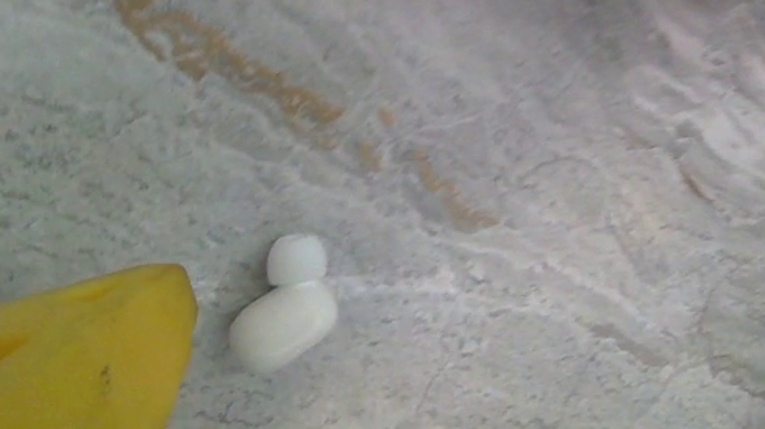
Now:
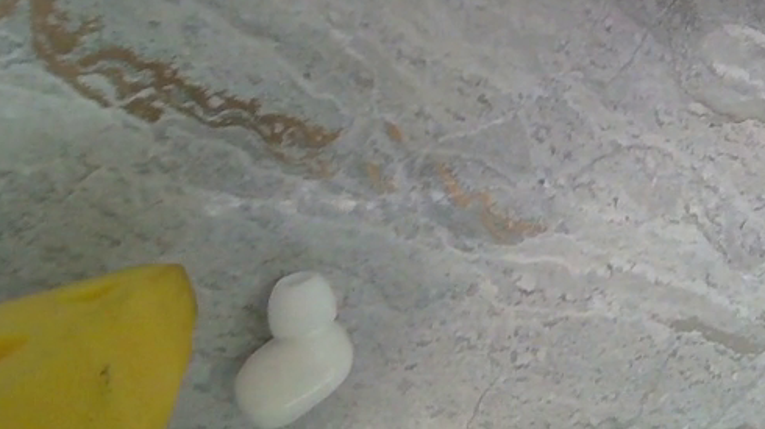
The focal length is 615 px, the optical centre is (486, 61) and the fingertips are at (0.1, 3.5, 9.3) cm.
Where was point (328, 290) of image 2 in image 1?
[321, 249]
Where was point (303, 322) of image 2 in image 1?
[301, 272]
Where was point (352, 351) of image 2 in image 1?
[336, 308]
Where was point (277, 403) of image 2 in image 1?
[270, 347]
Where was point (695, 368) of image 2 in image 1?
[609, 376]
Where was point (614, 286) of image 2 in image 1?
[548, 284]
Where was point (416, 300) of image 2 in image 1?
[385, 276]
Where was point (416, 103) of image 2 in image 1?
[405, 95]
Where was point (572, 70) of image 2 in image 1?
[526, 85]
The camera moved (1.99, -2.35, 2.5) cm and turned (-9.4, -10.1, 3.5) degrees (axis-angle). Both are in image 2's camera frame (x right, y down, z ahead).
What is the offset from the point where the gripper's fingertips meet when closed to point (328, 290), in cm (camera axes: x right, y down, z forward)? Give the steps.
In image 1: (321, 249)
Lens distortion: small
Without the rotation = (321, 249) rotated by (9.4, 10.1, -3.5) degrees = (445, 145)
Disparity in y = 145 − 290 = -145 px
Pixels from centre = 145 − 61 = 84 px
Depth = (focal length × move down − pixels from centre × move ahead) ÷ disparity = (615 × (-2.35) − 84 × 2.5) ÷ (-145) = (-1445.25 − 210) ÷ (-145) = -1655.25 ÷ (-145) = 11.4 cm
Right of the camera = (x − centre x) × depth ÷ focal length = (328 − 486) × 11.4 ÷ 615 = -2.9 cm
Down from the camera = (y − centre y) × depth ÷ focal length = (290 − 61) × 11.4 ÷ 615 = 4.2 cm
Offset = (right, down, depth) − fingertips = (-2.9, 4.2, 11.4) − (0.1, 3.5, 9.3) = (-3.0, 0.7, 2.1) cm
Is that point where the fingertips would close? no
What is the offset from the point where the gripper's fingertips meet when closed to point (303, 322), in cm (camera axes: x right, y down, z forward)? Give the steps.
In image 1: (301, 272)
Lens distortion: small
Without the rotation = (301, 272) rotated by (9.4, 10.1, -3.5) degrees = (429, 166)
Disparity in y = 166 − 322 = -156 px
Pixels from centre = 166 − 61 = 105 px
Depth = (focal length × move down − pixels from centre × move ahead) ÷ disparity = (615 × (-2.35) − 105 × 2.5) ÷ (-156) = (-1445.25 − 262.5) ÷ (-156) = -1707.75 ÷ (-156) = 10.9 cm
Right of the camera = (x − centre x) × depth ÷ focal length = (303 − 486) × 10.9 ÷ 615 = -3.2 cm
Down from the camera = (y − centre y) × depth ÷ focal length = (322 − 61) × 10.9 ÷ 615 = 4.6 cm
Offset = (right, down, depth) − fingertips = (-3.2, 4.6, 10.9) − (0.1, 3.5, 9.3) = (-3.3, 1.1, 1.6) cm
Is that point where the fingertips would close? maybe
